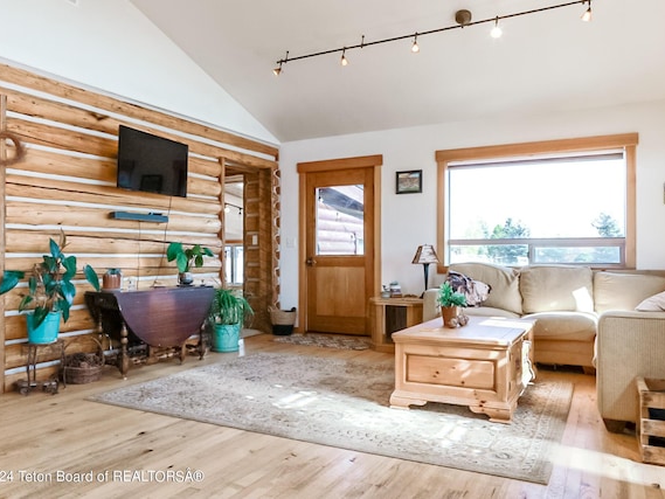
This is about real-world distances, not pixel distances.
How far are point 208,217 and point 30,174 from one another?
177cm

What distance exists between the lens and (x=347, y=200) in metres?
5.74

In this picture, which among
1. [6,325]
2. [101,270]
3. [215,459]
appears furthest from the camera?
[101,270]

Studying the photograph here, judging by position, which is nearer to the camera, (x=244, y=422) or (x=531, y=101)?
(x=244, y=422)

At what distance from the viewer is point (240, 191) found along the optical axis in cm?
820

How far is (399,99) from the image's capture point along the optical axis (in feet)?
16.0

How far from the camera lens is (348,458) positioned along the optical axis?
7.15 feet

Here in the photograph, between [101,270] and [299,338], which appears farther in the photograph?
[299,338]

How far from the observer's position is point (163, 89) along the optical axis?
14.9ft

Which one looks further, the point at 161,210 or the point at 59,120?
the point at 161,210

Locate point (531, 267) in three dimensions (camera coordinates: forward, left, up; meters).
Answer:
(4.56, -1.84, -0.16)

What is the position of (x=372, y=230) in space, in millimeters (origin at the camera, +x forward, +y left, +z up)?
(5557, -448, 210)

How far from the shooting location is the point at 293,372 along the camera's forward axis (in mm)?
3817

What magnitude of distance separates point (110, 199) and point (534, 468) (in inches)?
145

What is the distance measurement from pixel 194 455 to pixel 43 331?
178 cm

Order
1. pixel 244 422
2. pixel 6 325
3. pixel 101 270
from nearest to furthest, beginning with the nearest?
1. pixel 244 422
2. pixel 6 325
3. pixel 101 270

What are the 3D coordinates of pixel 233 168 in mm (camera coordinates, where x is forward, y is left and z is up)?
(5910, 1175, 955)

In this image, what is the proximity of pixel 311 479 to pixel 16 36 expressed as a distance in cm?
346

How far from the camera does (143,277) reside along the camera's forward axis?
175 inches

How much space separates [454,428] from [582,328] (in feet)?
5.79

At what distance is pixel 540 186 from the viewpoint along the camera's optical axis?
188 inches

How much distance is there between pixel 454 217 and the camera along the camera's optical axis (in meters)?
5.17

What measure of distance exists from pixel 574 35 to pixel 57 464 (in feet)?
14.0
